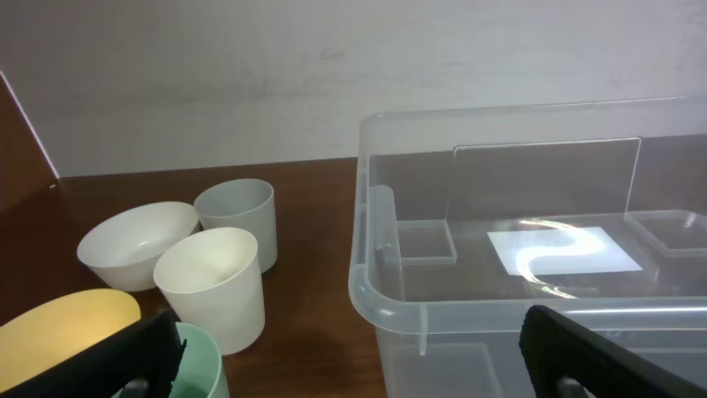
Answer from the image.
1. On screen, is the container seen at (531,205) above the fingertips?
yes
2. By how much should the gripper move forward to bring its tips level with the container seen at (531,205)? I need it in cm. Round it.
29
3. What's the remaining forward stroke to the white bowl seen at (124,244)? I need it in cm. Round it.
27
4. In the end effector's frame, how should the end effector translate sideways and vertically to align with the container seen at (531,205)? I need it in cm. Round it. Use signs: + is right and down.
20, 11
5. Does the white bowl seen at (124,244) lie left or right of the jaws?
left
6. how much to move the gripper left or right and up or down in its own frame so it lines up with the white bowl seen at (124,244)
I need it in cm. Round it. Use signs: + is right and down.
-26, 15
